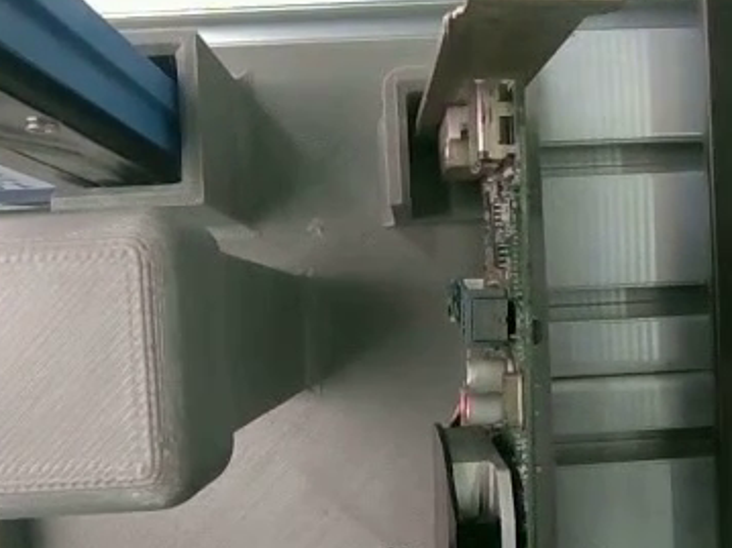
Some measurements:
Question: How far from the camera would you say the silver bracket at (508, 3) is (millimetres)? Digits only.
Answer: 96

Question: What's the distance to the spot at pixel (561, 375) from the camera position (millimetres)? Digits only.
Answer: 217

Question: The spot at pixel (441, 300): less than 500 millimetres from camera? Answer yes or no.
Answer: yes

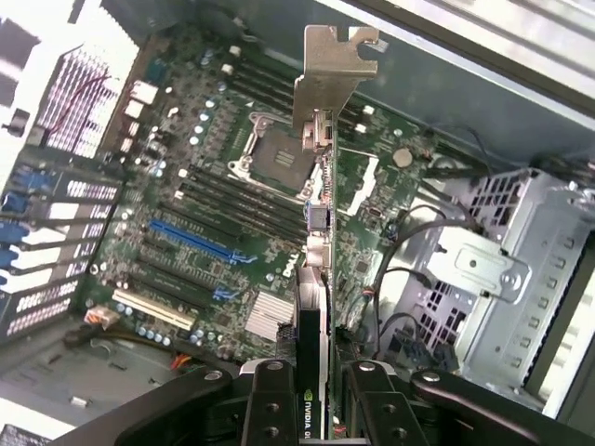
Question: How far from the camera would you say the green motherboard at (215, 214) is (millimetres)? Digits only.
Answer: 384

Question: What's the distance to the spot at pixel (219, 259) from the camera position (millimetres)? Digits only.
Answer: 387

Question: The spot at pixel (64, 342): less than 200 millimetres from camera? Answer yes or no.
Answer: no

